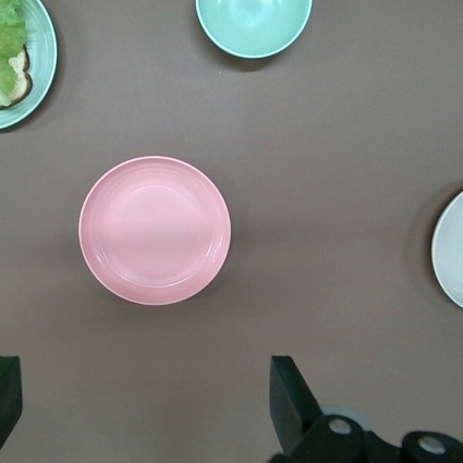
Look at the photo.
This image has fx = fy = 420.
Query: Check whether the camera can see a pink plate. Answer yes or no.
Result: Yes
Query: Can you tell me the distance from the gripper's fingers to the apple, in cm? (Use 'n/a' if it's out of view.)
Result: n/a
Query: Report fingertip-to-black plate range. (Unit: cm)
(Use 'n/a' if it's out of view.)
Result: n/a
